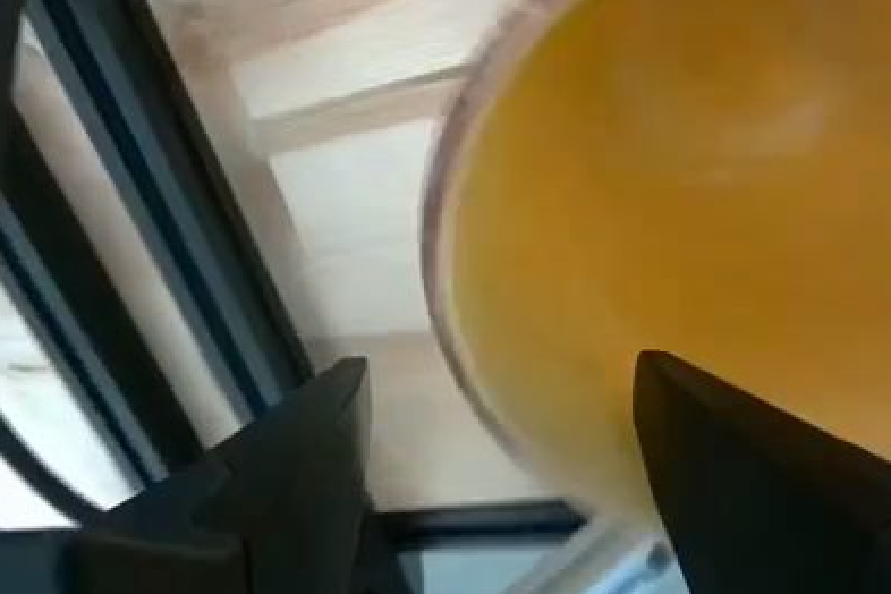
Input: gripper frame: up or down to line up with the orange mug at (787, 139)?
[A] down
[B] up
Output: B
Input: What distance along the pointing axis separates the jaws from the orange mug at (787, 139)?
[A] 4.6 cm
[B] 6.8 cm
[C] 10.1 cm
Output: A
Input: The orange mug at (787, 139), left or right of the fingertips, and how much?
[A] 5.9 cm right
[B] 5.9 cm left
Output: A
